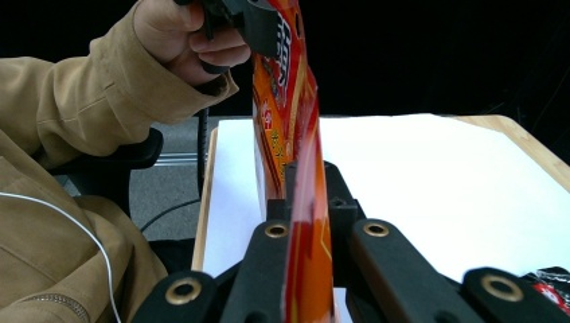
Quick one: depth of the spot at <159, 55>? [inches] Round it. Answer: About 10 in.
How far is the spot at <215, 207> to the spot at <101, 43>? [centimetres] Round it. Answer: About 22 cm.
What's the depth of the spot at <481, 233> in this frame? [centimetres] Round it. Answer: About 36 cm.
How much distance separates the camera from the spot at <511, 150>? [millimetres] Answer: About 483 mm.
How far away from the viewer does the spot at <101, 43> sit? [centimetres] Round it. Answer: About 30 cm.
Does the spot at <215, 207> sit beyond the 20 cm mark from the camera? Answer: Yes.
